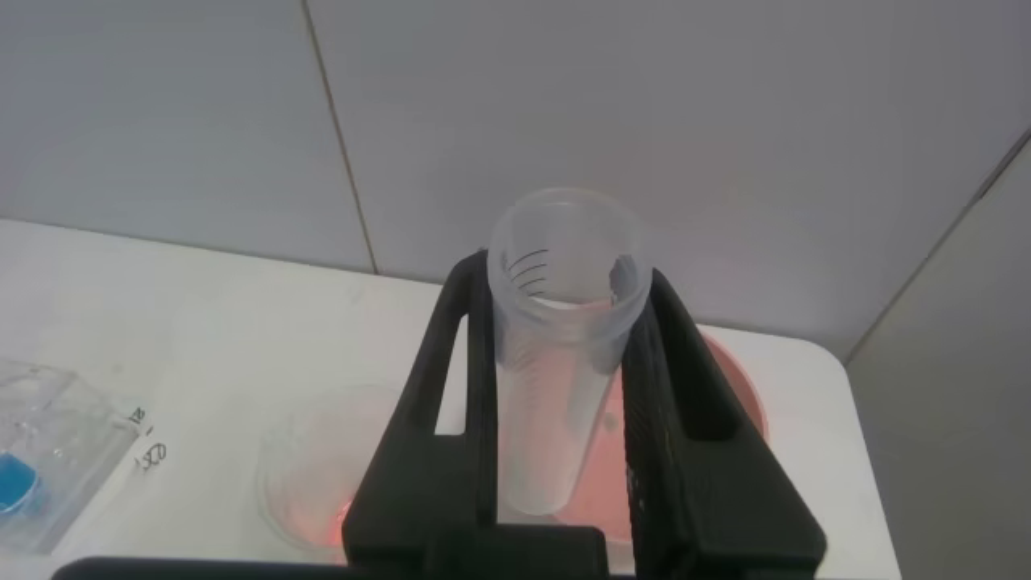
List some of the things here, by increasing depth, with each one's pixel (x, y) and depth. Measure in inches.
- clear plastic bag: [62, 437]; 12.3 in
- pink plate: [600, 500]; 12.4 in

